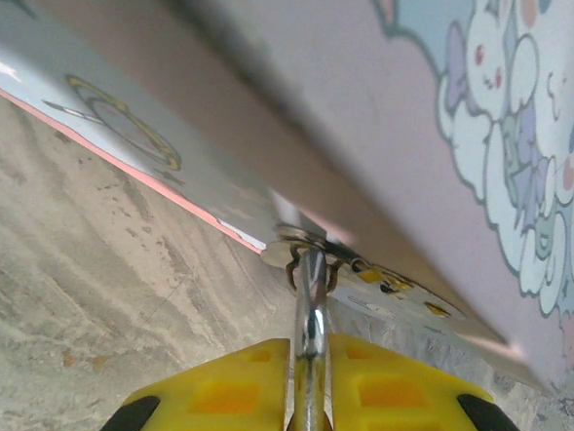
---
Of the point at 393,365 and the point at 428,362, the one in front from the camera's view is the point at 393,365.
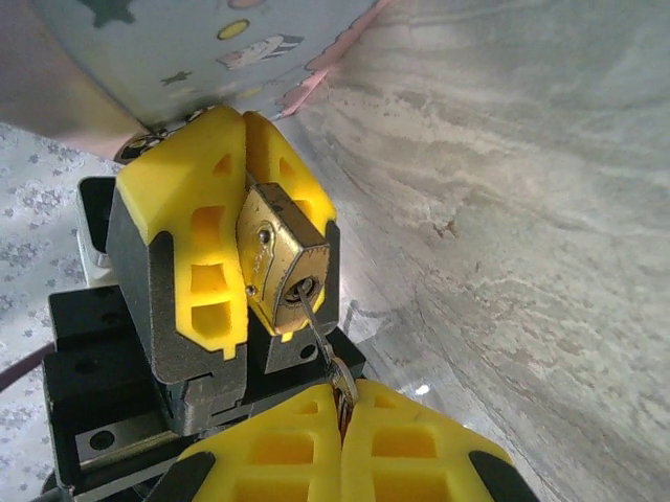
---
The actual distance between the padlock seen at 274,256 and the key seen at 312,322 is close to 2 centimeters.
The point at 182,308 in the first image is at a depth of 11 centimeters.
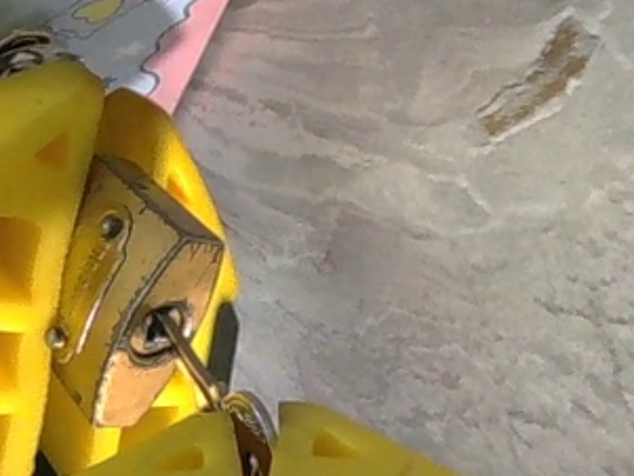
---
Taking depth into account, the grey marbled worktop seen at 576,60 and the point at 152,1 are 8 centimeters apart.
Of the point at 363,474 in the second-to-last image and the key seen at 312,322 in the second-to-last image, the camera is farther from the key seen at 312,322 in the second-to-last image.
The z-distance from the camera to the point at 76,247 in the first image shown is 9 centimeters.
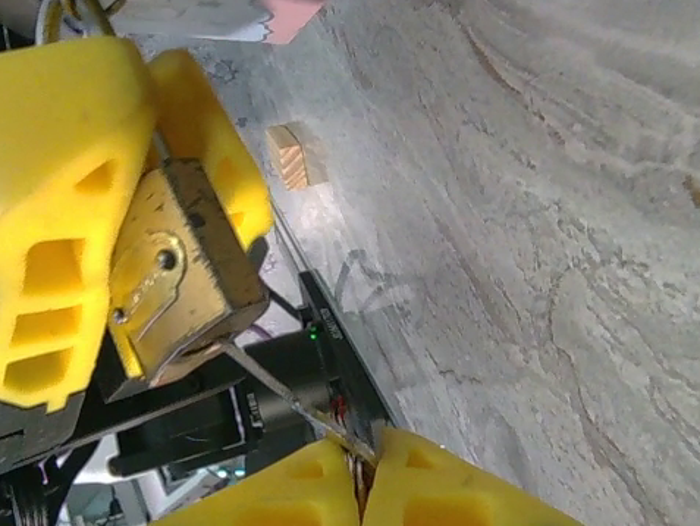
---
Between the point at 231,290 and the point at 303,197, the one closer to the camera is the point at 231,290.
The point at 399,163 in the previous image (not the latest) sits 13 centimeters from the camera.
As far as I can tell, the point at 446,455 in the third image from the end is 6 centimeters from the camera.
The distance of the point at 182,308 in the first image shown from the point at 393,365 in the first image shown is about 7 centimeters.
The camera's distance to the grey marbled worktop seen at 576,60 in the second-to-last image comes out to 9 centimeters.
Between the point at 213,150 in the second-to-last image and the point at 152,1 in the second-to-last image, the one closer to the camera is the point at 152,1 in the second-to-last image.
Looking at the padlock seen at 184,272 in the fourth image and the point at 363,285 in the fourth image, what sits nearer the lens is the padlock seen at 184,272 in the fourth image.
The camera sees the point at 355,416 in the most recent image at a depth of 37 centimeters.
